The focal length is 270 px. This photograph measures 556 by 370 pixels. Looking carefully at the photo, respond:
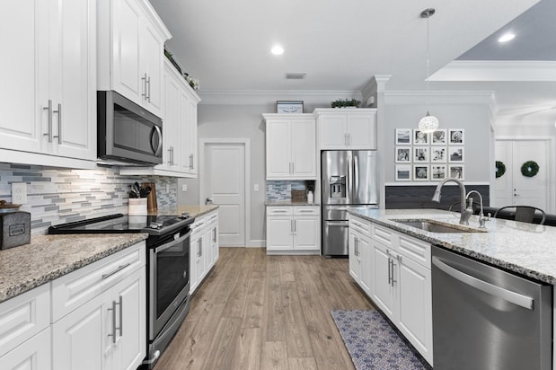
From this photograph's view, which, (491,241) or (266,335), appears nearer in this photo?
(491,241)

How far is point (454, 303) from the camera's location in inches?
53.0

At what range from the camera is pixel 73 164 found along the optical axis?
149 cm

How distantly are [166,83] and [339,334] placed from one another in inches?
108

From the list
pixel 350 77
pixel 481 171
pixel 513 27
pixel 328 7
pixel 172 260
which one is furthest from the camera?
pixel 481 171

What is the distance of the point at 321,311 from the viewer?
2558mm

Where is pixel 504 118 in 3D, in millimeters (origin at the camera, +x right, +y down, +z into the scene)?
(5717, -1668, 6838)

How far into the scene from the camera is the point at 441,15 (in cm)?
278

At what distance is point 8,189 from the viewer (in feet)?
4.79

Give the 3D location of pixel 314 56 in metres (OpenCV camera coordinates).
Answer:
(0.49, -1.73, 3.65)

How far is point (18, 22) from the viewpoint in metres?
1.15

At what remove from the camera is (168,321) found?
2.01 metres

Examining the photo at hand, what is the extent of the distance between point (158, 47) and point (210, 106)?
280cm

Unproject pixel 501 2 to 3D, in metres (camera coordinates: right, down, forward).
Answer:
(2.11, -1.73, 2.55)

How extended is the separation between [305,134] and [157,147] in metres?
2.91

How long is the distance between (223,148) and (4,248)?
160 inches

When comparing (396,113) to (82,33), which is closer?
(82,33)

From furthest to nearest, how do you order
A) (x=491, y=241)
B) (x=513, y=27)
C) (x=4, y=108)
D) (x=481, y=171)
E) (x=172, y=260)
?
(x=481, y=171) > (x=513, y=27) > (x=172, y=260) > (x=491, y=241) > (x=4, y=108)

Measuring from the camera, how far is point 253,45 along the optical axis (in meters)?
3.34

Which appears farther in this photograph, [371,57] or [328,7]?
[371,57]

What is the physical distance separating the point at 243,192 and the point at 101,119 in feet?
11.6

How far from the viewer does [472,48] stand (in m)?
3.66

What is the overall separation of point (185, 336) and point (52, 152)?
1612 millimetres
